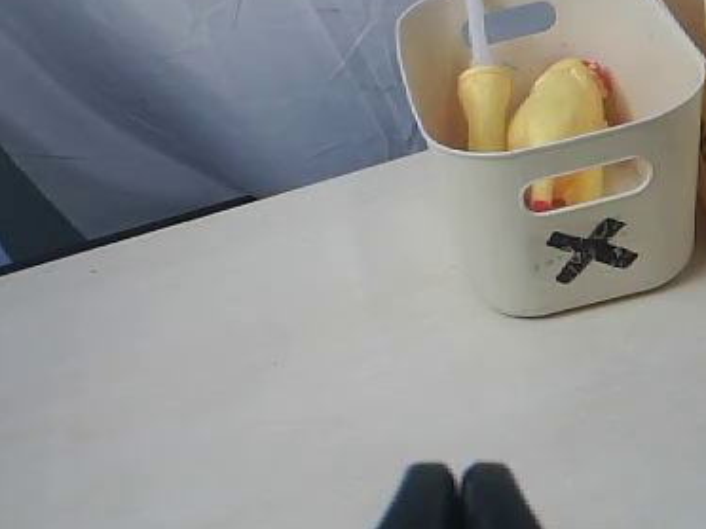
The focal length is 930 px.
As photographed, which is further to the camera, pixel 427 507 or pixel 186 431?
pixel 186 431

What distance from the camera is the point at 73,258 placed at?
82.7 centimetres

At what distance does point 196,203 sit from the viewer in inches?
44.47

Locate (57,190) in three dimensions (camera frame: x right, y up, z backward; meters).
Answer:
(-0.336, 0.085, -1.125)

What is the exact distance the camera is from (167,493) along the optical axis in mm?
592

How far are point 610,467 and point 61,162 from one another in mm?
774

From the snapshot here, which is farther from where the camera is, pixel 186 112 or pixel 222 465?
pixel 186 112

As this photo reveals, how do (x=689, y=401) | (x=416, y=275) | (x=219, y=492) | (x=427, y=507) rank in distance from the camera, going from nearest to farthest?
1. (x=427, y=507)
2. (x=689, y=401)
3. (x=219, y=492)
4. (x=416, y=275)

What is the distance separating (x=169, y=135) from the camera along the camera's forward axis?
3.436 ft

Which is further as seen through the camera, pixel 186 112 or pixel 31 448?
pixel 186 112

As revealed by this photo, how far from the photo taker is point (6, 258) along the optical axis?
121.5 centimetres

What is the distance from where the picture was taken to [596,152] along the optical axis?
526 millimetres

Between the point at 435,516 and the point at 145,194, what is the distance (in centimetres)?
106.6

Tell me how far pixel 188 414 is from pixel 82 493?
80mm

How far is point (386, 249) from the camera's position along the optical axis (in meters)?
0.730

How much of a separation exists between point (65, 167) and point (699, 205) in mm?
721

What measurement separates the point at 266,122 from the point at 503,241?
1.491 feet

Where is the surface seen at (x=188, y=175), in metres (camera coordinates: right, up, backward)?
(-0.186, 0.102, -1.100)

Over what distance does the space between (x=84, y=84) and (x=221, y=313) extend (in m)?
0.395

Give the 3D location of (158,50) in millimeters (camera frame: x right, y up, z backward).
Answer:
(-184, 205, -928)

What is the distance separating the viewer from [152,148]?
1.073 metres

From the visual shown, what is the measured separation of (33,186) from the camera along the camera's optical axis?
3.678ft

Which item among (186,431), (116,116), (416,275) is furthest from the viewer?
(116,116)
